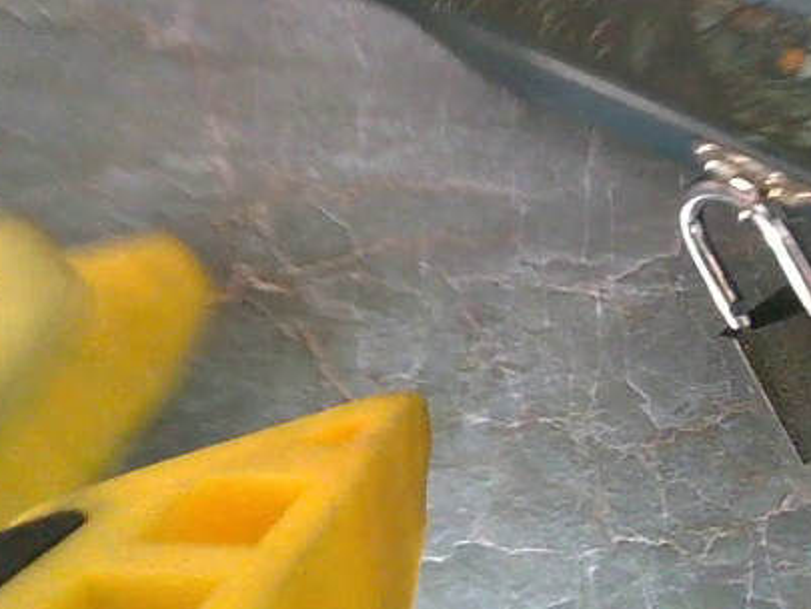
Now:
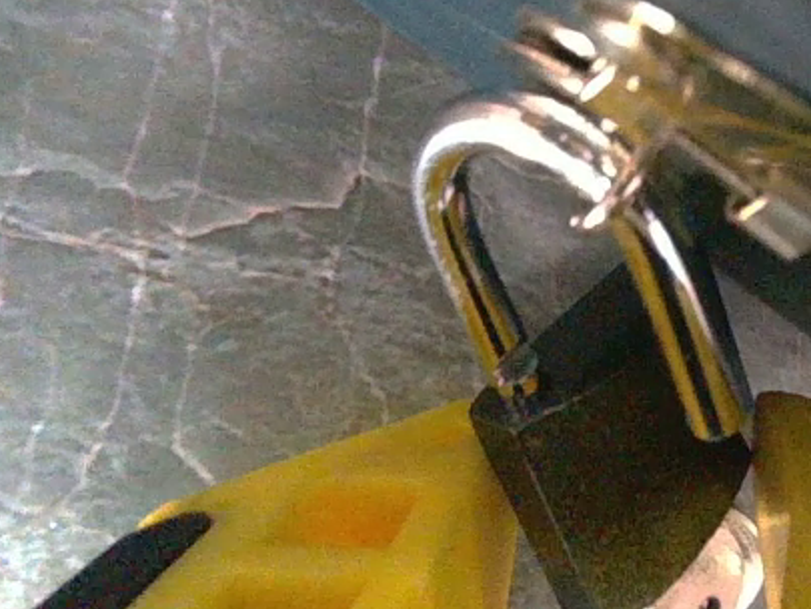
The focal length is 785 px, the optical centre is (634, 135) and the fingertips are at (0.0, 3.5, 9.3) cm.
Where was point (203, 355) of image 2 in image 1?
[631, 336]
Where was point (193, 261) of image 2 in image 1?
[618, 291]
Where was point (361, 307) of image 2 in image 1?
[699, 303]
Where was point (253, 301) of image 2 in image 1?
[648, 307]
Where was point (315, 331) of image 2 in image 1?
[679, 318]
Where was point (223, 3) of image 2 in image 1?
[608, 169]
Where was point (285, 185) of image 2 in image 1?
[651, 248]
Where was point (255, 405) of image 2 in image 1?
[659, 359]
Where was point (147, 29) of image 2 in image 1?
[579, 189]
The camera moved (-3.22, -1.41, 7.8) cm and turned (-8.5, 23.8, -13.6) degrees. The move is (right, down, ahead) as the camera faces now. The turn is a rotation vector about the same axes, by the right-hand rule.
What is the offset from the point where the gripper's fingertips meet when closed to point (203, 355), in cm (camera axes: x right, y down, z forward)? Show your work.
Same point in image 1: (631, 336)
Lens distortion: small
Without the rotation = (631, 336) rotated by (8.5, -23.8, 13.6) degrees = (253, 182)
Disparity in y = 182 - 355 = -173 px
Pixels from centre = 182 - 135 = 47 px
Depth = (focal length * move down - pixels from centre * move ahead) / disparity = (785 * (-1.41) - 47 * 7.8) / (-173) = (-1106.85 - 366.6) / (-173) = -1473.45 / (-173) = 8.5 cm
Right of the camera = (x - centre x) * depth / focal length = (203 - 634) * 8.5 / 785 = -4.7 cm
Down from the camera = (y - centre y) * depth / focal length = (355 - 135) * 8.5 / 785 = 2.4 cm
Offset = (right, down, depth) - fingertips = (-4.7, 2.4, 8.5) - (0.0, 3.5, 9.3) = (-4.7, -1.1, -0.8) cm
Would the fingertips close on that exact spot? maybe
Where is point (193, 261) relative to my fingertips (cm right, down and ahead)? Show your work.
Same point in image 1: (618, 291)
Lens distortion: small
Without the rotation = (618, 291) rotated by (8.5, -23.8, 13.6) degrees = (248, 132)
Disparity in y = 132 - 261 = -129 px
Pixels from centre = 132 - 135 = -3 px
Depth = (focal length * move down - pixels from centre * move ahead) / disparity = (785 * (-1.41) - (-3) * 7.8) / (-129) = (-1106.85 - (-23.4)) / (-129) = -1083.45 / (-129) = 8.4 cm
Right of the camera = (x - centre x) * depth / focal length = (193 - 634) * 8.4 / 785 = -4.7 cm
Down from the camera = (y - centre y) * depth / focal length = (261 - 135) * 8.4 / 785 = 1.3 cm
Offset = (right, down, depth) - fingertips = (-4.7, 1.3, 8.4) - (0.0, 3.5, 9.3) = (-4.7, -2.2, -0.9) cm
Would the fingertips close on that exact spot? no
